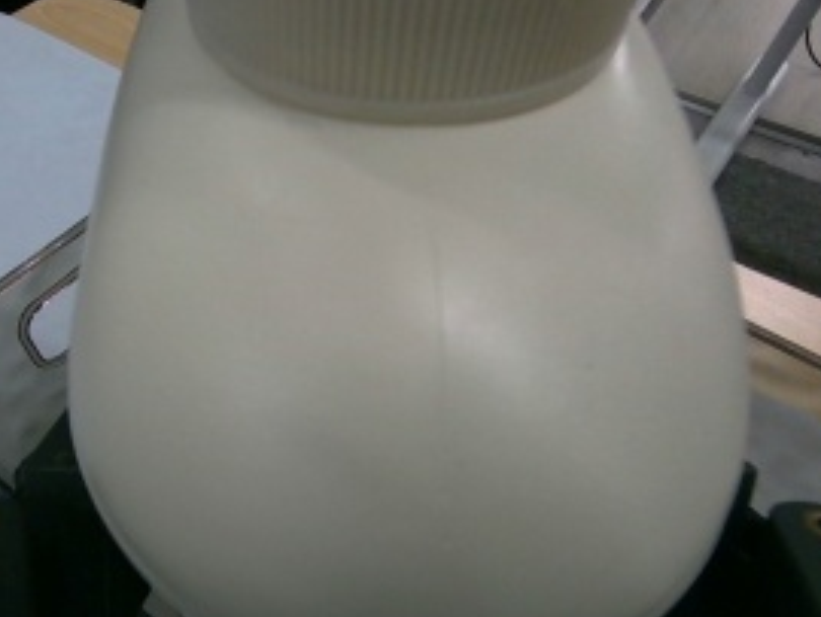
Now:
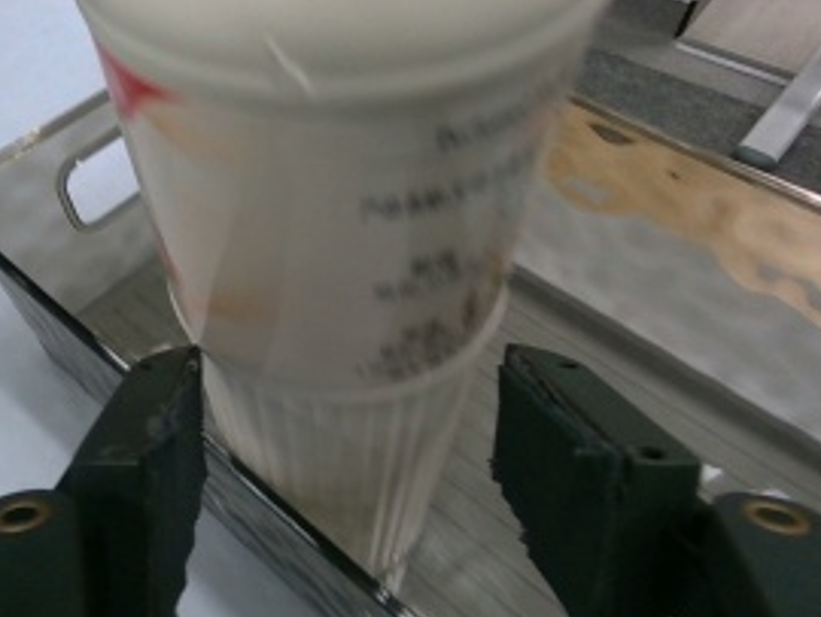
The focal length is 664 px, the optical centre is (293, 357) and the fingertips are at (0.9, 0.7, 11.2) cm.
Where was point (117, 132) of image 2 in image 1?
[78, 274]
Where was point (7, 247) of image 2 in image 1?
out of view
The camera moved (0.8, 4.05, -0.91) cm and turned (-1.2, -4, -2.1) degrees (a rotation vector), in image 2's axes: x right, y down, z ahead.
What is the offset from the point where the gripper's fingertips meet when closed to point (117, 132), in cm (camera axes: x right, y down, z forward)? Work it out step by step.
Same point in image 1: (78, 274)
Lens distortion: small
Corrected for the turn = (78, 274) rotated by (1.2, 4, 2.1) degrees = (131, 255)
Shift in y = 255 − 132 = 123 px
Pixels from centre = 255 − 357 = -102 px
Depth = (focal length × move down − pixels from centre × move ahead) / shift = (664 × 4.05 − (-102) × (-0.91)) / 123 = (2689.2 − 92.82) / 123 = 2596.38 / 123 = 21.1 cm
Right of the camera = (x − centre x) × depth / focal length = (117 − 293) × 21.1 / 664 = -5.6 cm
Down from the camera = (y − centre y) × depth / focal length = (132 − 357) × 21.1 / 664 = -7.1 cm
Offset = (right, down, depth) − fingertips = (-5.6, -7.1, 21.1) − (0.9, 0.7, 11.2) = (-6.5, -7.8, 9.9) cm
Between the fingers? no
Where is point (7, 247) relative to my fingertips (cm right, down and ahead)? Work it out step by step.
Same point in image 1: out of view, so can't triangulate
Estimated depth ≈ 21.0 cm
Right of the camera = (x − centre x) × depth / focal length = (7 − 293) × 21.0 / 664 = -9.0 cm
Down from the camera = (y − centre y) × depth / focal length = (247 − 357) × 21.0 / 664 = -3.5 cm
Offset = (right, down, depth) − fingertips = (-9.0, -3.5, 21.0) − (0.9, 0.7, 11.2) = (-9.9, -4.2, 9.8) cm
Between the fingers? no
